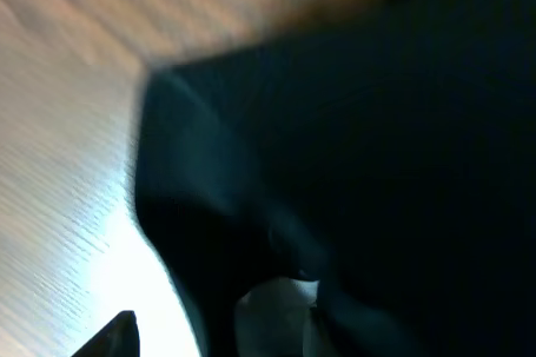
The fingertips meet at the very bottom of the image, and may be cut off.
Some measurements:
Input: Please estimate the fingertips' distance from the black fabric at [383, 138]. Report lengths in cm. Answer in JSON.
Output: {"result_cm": 10.2}
